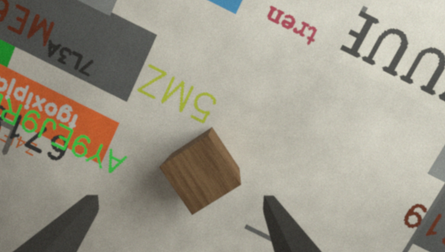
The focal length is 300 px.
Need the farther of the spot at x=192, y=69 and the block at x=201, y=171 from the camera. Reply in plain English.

Of the spot at x=192, y=69 and the block at x=201, y=171, the more remote from the camera is the spot at x=192, y=69.

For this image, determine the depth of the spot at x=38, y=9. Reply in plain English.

In camera coordinates, the spot at x=38, y=9 has a depth of 0.179 m.

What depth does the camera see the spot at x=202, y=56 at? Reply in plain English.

The spot at x=202, y=56 has a depth from the camera of 0.180 m.

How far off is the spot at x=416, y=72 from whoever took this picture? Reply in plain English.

The distance between the lens and the spot at x=416, y=72 is 0.178 m.

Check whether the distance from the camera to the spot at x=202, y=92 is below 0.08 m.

no

